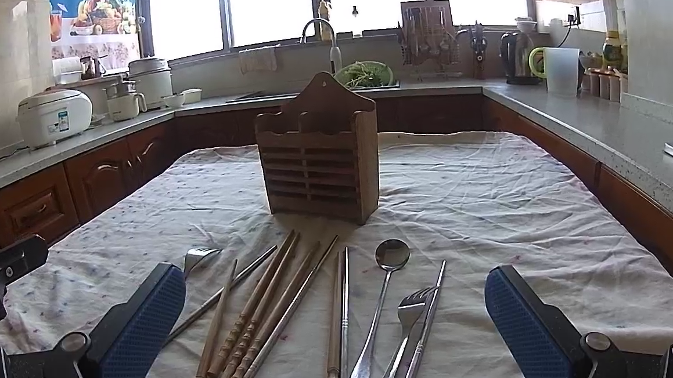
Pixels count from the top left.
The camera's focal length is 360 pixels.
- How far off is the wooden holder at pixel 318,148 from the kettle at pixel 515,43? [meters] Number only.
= 1.282
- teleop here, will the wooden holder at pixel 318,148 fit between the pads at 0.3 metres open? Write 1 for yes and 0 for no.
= 1
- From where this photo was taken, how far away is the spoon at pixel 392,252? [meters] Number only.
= 0.344
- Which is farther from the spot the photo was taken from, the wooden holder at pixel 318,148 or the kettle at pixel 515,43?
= kettle
